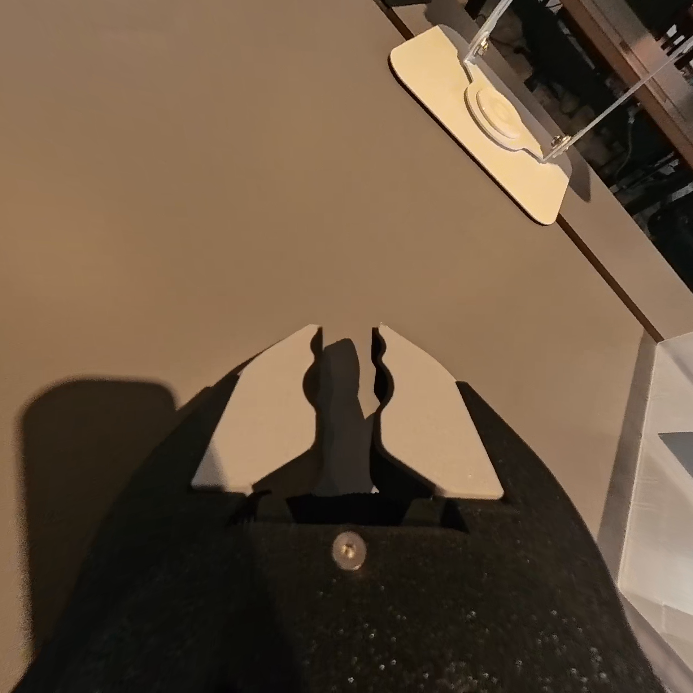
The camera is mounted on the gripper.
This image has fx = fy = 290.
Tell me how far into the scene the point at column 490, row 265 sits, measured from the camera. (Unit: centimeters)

Seen from the camera, the point at column 490, row 265 lies at a depth of 24.0 centimeters.

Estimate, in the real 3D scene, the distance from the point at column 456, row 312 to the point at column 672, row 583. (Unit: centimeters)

distance from the point at column 456, row 312 to the point at column 672, row 583 is roughly 20.4 centimeters

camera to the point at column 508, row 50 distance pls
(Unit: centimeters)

From the lens, the point at column 508, row 50 is about 257.8 centimeters away.

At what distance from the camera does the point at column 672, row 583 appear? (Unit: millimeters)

The z-distance from the camera to the point at column 672, row 583 is 172 millimeters.

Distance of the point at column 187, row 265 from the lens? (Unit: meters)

Along the camera's viewing axis, the point at column 187, row 265 is 0.142 meters out.

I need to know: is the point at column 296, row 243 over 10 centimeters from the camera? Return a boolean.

true

